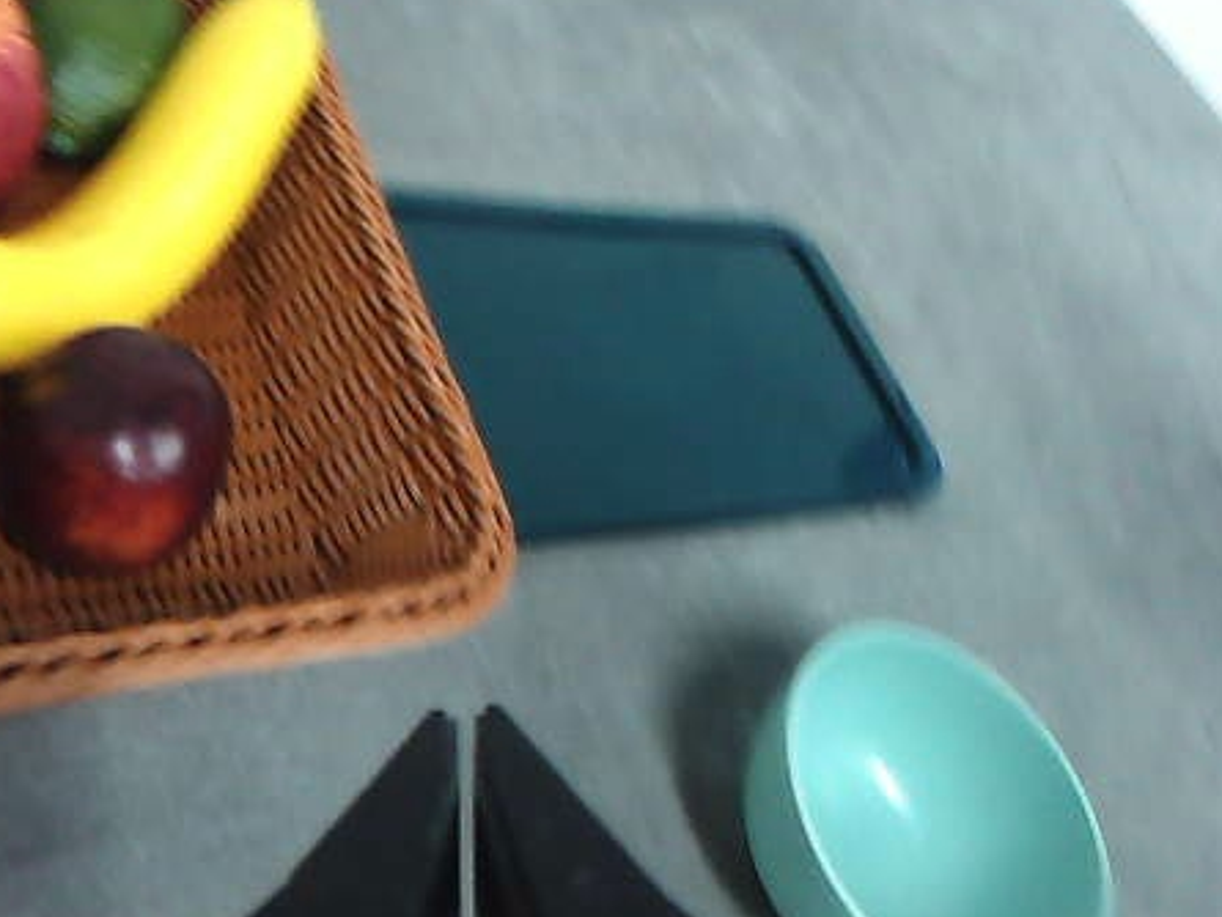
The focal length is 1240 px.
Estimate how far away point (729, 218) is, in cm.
60.4
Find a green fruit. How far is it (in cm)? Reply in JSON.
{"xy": [100, 26], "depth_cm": 39.1}
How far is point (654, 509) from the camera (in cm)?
46.8
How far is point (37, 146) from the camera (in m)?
0.370
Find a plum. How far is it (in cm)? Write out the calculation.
Position in the image: (111, 448)
Edge pixels: (109, 330), (109, 569)
Size in pixels = 569 - 330 = 239 px
True size ≈ 6.2 cm
Distance = focal length · true size / size in pixels = 1240 · 6.2 / 239 = 32.2 cm
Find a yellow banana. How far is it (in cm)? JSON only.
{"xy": [78, 199], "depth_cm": 37.2}
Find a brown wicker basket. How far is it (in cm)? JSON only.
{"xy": [396, 380], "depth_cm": 37.8}
